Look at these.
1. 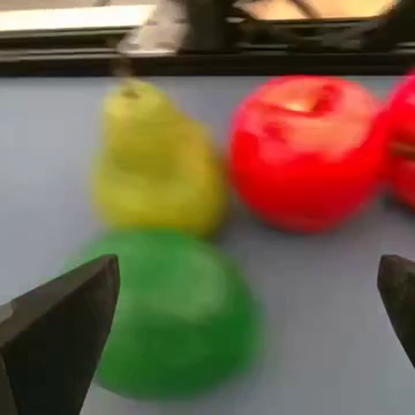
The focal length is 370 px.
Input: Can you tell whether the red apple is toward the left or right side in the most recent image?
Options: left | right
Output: right
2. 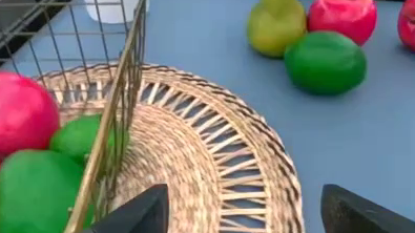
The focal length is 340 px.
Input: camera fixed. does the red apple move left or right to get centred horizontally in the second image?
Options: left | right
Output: left
